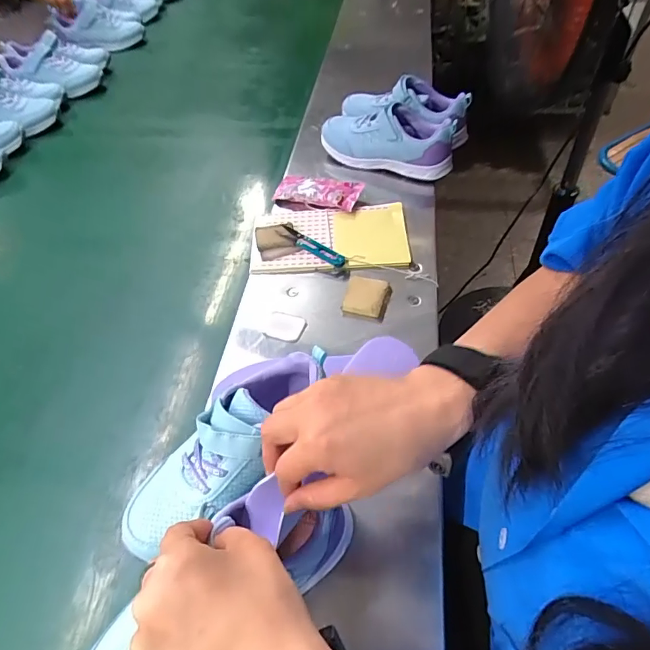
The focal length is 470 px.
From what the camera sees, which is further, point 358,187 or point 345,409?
point 358,187

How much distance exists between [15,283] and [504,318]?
0.633m

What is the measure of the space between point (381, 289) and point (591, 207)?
0.276 meters

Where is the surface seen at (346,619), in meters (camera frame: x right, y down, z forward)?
(0.022, 0.302, 0.477)

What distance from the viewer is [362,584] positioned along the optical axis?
0.489 m

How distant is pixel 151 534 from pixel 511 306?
0.327m

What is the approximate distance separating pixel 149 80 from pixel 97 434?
99.5 centimetres

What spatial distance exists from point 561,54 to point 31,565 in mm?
1023

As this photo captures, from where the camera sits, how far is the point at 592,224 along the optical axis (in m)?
0.313

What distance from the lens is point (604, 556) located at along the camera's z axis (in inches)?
7.13

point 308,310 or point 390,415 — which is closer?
point 390,415

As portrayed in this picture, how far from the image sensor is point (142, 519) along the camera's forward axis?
372 mm

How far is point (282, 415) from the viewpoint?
0.313 meters

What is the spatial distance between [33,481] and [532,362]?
0.485 m

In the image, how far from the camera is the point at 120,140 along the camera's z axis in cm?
91.8

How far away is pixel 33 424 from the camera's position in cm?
50.8

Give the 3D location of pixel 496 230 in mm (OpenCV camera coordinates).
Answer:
(627, -345, 1699)

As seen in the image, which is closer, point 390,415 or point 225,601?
point 225,601

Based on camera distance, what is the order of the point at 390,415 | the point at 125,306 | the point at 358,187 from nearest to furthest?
the point at 390,415
the point at 125,306
the point at 358,187

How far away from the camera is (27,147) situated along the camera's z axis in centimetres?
93.6

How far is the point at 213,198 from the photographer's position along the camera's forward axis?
75.3 centimetres

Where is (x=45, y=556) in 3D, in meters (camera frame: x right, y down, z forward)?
(-0.254, 0.210, 0.423)

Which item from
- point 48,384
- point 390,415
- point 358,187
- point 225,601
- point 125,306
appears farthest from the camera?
point 358,187
